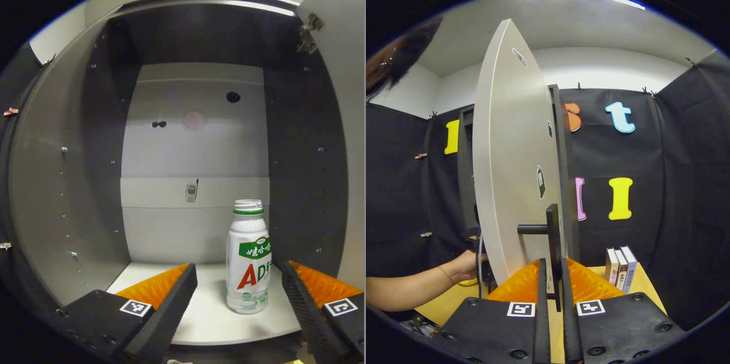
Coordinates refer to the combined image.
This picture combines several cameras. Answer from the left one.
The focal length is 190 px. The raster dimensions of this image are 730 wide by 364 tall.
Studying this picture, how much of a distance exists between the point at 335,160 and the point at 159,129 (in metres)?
0.369

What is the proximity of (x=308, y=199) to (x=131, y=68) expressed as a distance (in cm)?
52.5

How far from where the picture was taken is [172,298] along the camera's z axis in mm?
93

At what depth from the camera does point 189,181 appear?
405 mm

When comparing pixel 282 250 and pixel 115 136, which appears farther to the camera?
pixel 115 136

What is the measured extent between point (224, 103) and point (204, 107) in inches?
2.09

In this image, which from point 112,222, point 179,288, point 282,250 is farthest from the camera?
point 112,222

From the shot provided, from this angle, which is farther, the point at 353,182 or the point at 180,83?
the point at 180,83

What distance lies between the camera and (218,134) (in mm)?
404

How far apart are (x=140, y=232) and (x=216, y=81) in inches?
18.67

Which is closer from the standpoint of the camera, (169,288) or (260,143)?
(169,288)

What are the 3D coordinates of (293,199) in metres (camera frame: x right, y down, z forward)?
(0.185, 0.035, 0.262)

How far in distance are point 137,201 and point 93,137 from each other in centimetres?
19.5

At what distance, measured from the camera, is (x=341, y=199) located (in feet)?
0.458

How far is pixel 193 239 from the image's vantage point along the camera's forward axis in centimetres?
41.2

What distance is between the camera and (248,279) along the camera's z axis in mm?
195

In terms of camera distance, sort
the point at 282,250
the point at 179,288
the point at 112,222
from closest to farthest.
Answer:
the point at 179,288, the point at 282,250, the point at 112,222

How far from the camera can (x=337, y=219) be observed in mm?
145

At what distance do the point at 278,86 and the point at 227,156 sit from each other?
0.711ft

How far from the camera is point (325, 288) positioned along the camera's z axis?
0.219 ft

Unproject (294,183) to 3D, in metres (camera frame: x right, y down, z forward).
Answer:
(0.185, 0.003, 0.259)

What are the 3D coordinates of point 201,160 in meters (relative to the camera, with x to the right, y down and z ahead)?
(0.043, -0.054, 0.406)

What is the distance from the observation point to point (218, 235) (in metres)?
0.401
